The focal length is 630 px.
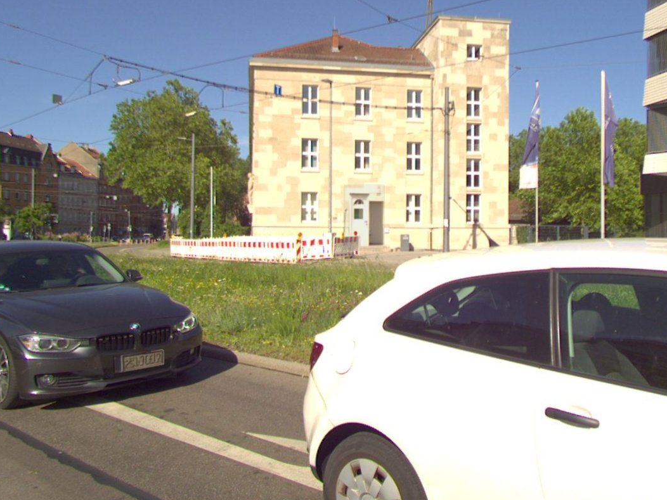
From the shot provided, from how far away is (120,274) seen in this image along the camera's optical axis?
708 cm

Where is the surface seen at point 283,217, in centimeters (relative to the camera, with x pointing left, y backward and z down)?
(325, -4188, -212)

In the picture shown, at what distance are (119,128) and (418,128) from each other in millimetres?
35683

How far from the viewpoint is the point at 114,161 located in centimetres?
6115

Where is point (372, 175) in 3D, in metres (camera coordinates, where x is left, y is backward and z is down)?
(-2.66, -42.65, -4.90)

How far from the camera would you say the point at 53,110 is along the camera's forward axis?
21.4 metres

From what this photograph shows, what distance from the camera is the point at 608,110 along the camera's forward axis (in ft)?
73.1

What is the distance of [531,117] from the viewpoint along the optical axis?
24.1 m

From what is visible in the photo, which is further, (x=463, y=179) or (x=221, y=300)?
(x=463, y=179)

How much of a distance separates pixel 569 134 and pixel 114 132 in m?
47.5

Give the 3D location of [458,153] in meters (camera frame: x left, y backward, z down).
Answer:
(-8.38, -41.88, -6.33)

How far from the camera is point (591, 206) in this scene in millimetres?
61863

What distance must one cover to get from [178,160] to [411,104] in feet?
102

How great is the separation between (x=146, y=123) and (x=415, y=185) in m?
37.7

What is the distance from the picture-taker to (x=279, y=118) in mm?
41745

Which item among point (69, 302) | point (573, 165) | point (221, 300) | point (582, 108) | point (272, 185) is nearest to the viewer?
point (69, 302)

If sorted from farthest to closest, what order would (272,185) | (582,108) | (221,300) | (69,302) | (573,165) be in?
(582,108), (573,165), (272,185), (221,300), (69,302)

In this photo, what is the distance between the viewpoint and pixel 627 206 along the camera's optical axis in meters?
63.0

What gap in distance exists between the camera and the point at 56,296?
5889 millimetres

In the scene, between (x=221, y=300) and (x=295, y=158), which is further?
(x=295, y=158)

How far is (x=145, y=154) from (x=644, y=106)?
48026 millimetres

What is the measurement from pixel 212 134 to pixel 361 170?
28066mm
